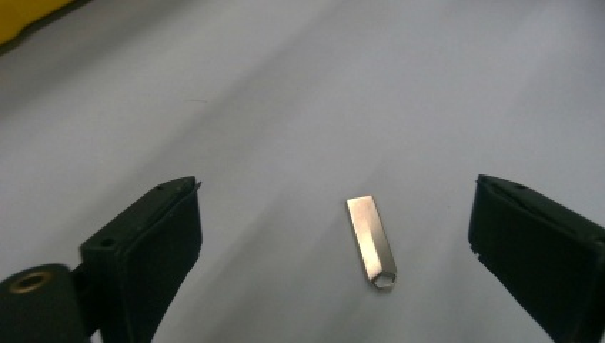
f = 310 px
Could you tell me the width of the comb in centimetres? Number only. Comb not found
